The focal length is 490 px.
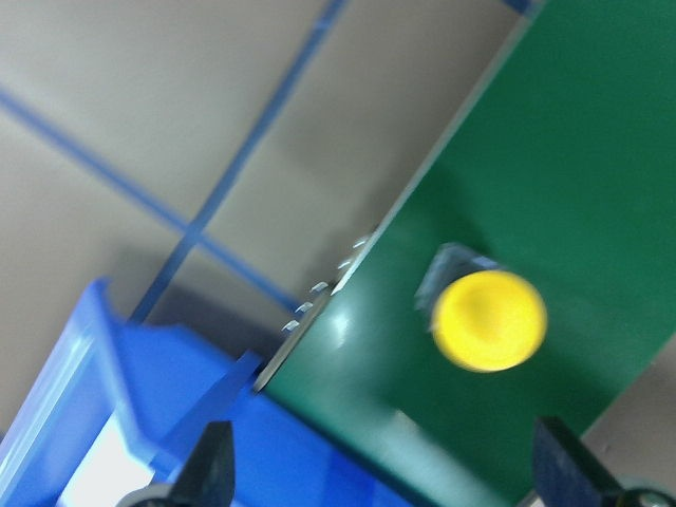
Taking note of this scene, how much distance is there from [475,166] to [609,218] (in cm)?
7.0

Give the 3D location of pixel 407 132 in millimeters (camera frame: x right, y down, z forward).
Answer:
(43, -79, 315)

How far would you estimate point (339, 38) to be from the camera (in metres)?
0.312

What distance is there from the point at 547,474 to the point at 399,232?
0.466 ft

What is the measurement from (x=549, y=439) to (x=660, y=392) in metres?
0.247

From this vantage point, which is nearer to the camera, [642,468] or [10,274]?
[642,468]

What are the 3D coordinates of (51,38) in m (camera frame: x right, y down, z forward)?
(-0.197, -0.148, 0.332)

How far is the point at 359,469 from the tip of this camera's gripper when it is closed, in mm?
133

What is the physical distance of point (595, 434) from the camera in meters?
0.330

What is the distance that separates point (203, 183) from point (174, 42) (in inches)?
3.67

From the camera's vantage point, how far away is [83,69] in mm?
333

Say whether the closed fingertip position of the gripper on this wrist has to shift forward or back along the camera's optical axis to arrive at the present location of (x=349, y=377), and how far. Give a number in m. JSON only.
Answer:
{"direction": "forward", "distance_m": 0.109}

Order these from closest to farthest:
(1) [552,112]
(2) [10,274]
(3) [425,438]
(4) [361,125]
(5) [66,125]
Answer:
(1) [552,112] < (3) [425,438] < (4) [361,125] < (5) [66,125] < (2) [10,274]

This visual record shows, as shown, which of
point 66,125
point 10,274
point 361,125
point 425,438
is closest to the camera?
point 425,438

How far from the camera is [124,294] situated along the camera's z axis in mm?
354

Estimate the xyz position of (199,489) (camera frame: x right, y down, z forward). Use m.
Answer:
(-0.033, 0.054, 0.112)

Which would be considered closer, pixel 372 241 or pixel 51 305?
pixel 372 241

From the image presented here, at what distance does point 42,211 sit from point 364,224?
23.2cm

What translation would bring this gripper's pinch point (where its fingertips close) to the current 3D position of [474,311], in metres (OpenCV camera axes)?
(0.043, -0.034, 0.042)

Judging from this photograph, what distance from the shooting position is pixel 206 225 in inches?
13.38

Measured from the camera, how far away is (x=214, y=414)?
0.264 m

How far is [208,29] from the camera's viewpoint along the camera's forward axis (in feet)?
1.049

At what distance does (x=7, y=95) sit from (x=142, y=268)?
15.2cm

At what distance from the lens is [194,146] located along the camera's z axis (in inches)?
13.09

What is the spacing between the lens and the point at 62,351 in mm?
304

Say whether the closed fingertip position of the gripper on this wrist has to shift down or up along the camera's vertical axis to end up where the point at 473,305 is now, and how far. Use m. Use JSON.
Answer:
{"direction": "up", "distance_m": 0.037}

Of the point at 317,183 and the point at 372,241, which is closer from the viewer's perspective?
the point at 372,241
